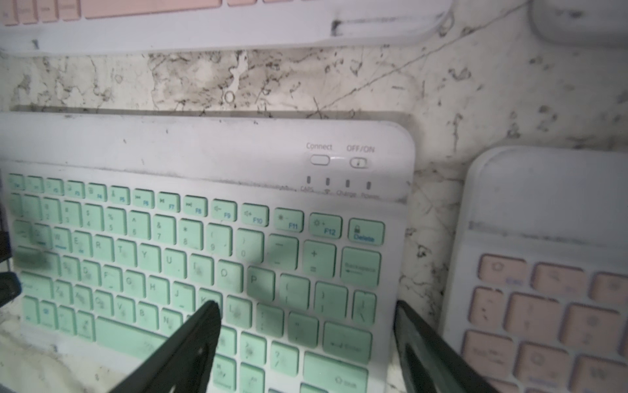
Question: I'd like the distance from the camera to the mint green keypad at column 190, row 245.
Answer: 11.2 centimeters.

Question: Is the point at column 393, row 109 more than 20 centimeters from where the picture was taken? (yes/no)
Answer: No.

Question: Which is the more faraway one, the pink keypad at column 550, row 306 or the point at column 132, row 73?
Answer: The point at column 132, row 73.

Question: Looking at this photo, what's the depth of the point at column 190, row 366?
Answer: 7.7 centimeters.

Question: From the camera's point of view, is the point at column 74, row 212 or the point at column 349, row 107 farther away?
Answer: The point at column 74, row 212.

